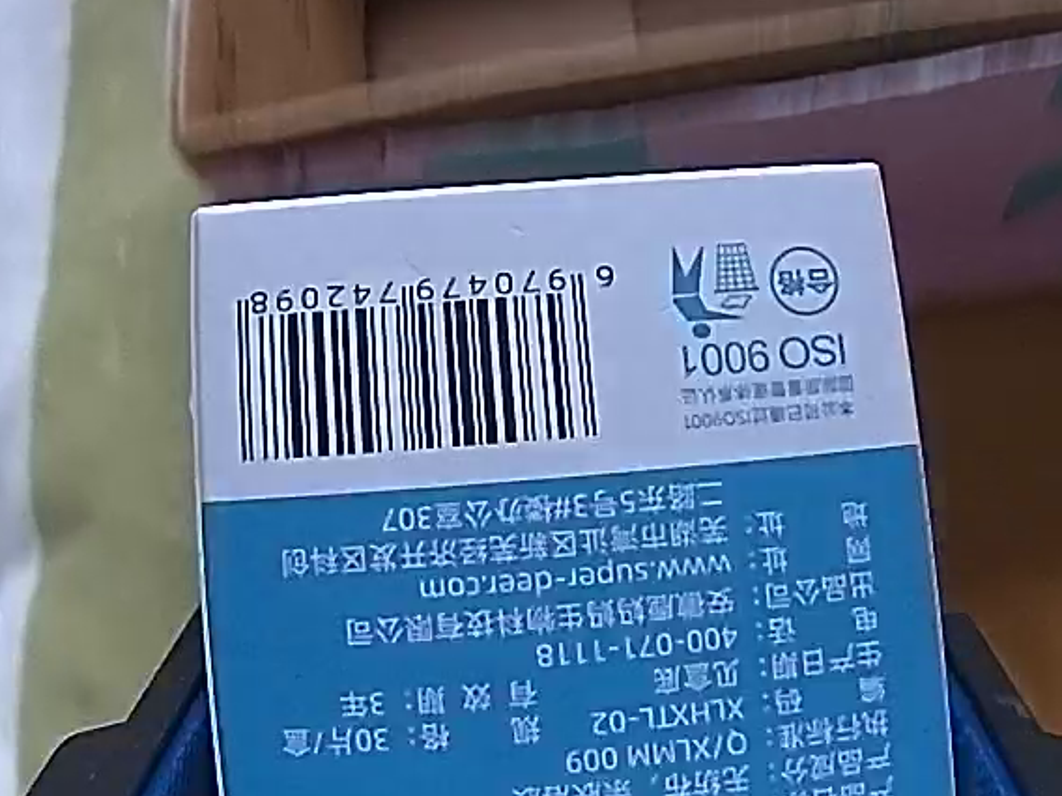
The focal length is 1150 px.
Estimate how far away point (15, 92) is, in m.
0.318
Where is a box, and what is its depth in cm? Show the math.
Location: (571, 606)
Endpoints: (210, 671), (937, 613)
Apparent size = √((937 - 210)² + (671 - 613)²) = 729 px
True size ≈ 6.6 cm
Distance = focal length · true size / apparent size = 1150 · 6.6 / 729 = 10.4 cm
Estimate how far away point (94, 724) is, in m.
0.245
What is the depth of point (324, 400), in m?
0.100
